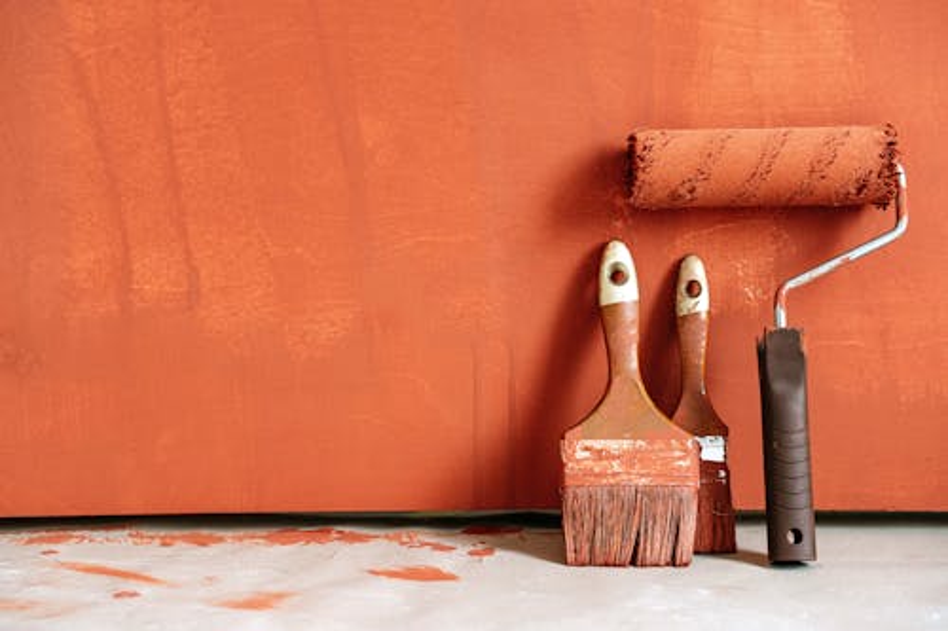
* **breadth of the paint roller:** 0.176 m.
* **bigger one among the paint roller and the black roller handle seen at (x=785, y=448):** The paint roller.
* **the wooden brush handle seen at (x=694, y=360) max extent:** 0.135 m.
